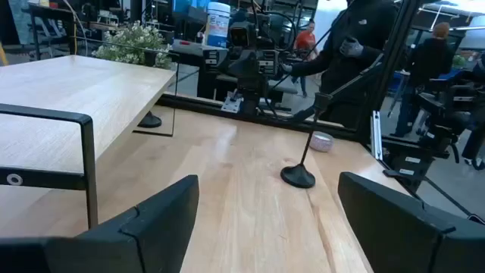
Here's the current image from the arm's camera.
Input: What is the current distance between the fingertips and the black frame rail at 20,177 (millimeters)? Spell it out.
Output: one hundred thirty-six millimetres
